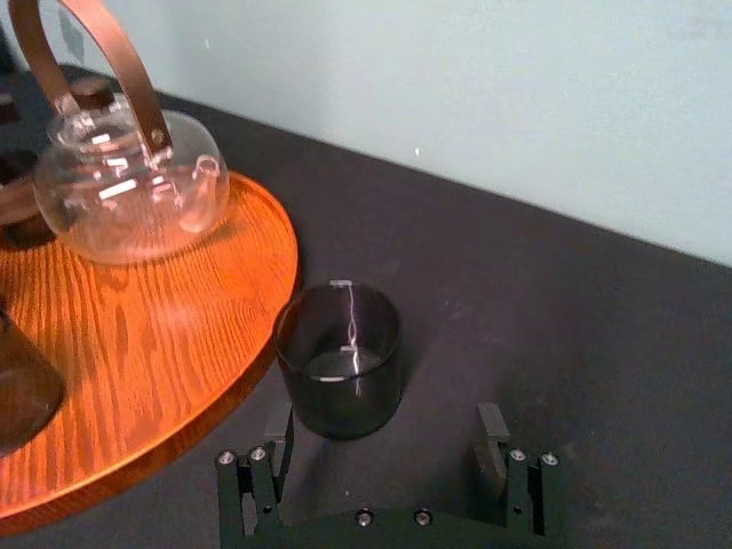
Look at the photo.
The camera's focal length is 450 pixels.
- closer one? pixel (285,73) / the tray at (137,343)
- The tray at (137,343)
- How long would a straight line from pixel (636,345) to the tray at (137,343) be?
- 12.5 inches
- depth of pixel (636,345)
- 10.8 inches
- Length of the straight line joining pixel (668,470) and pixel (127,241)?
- 14.3 inches
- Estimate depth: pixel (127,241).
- 13.0 inches
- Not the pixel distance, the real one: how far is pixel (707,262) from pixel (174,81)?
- 25.2 inches
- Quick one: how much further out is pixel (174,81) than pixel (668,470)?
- 15.3 inches
